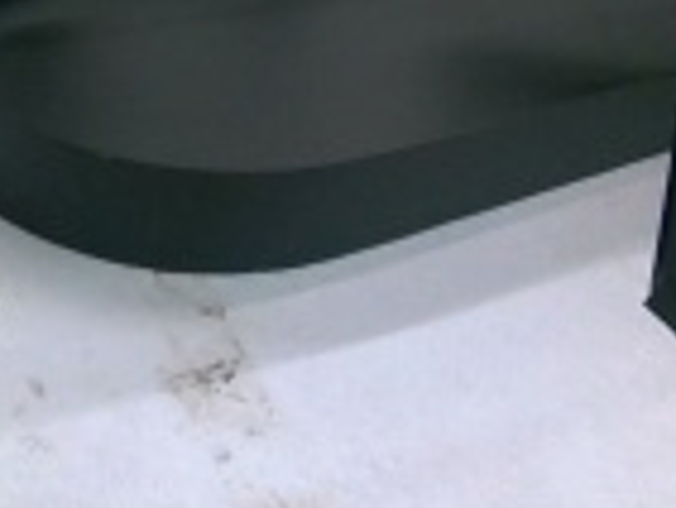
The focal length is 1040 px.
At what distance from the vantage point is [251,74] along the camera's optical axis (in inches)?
11.48

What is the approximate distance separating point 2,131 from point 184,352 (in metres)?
0.06

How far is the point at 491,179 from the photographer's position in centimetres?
25.7

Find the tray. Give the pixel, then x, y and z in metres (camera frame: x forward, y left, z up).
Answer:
(294,208), at (0.225, 0.010, 0.010)

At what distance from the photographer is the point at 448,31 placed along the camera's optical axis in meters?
0.33

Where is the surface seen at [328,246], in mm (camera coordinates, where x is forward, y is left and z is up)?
(239, 3, 2)

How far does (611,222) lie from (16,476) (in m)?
0.16

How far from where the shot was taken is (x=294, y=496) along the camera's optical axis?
19.8cm

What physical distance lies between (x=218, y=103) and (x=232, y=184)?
2.77 inches

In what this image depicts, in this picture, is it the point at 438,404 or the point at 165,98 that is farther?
the point at 165,98

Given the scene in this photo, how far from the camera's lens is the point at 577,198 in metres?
0.28

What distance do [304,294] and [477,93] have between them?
3.96 inches

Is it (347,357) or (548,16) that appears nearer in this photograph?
(347,357)

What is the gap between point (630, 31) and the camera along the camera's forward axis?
1.132ft

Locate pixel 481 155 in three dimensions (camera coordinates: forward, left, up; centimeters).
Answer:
(24.7, -3.3, 2.4)

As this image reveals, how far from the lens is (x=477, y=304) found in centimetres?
24.2

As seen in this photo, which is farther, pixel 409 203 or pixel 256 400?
pixel 409 203

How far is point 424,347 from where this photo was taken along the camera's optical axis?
23.0cm
